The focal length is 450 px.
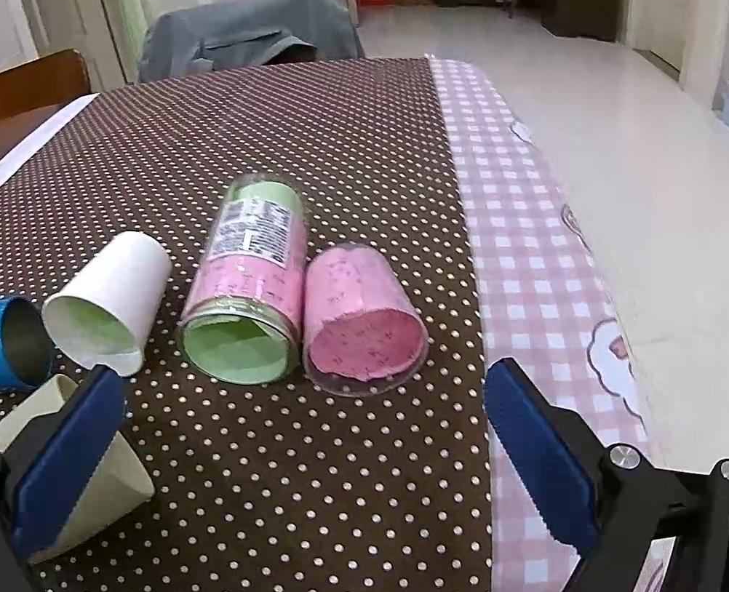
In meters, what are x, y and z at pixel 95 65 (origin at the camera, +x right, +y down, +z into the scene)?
(-1.474, -1.267, 1.928)

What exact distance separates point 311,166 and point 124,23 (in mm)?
2283

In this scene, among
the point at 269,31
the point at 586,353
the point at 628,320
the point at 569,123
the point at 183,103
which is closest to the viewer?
the point at 586,353

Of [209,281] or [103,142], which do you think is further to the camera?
[103,142]

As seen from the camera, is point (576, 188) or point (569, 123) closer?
point (576, 188)

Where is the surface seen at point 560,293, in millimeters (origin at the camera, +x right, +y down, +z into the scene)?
(138, 1, 296)

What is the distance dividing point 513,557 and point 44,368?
0.314m

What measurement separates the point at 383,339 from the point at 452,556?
11.8 cm

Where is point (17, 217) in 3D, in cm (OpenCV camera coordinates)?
(-40.4, -8.2, 40.8)

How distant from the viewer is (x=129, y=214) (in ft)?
1.282

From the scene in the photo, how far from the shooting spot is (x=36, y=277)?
1.096 feet

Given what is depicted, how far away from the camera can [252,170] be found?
1.414ft

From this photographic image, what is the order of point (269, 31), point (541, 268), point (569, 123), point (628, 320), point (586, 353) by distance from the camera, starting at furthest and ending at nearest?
point (569, 123), point (628, 320), point (269, 31), point (541, 268), point (586, 353)

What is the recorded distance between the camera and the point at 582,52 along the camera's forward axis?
2854 mm

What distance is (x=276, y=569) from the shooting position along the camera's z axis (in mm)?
186

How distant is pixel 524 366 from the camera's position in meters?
0.259

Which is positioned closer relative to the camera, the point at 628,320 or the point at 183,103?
the point at 183,103

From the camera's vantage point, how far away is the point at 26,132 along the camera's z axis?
0.605 m

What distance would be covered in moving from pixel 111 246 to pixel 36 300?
123mm

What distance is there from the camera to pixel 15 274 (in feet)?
1.109

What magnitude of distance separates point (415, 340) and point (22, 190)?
53.4 centimetres

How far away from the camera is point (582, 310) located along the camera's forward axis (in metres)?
0.284

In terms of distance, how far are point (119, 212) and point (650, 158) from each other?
221.9 cm
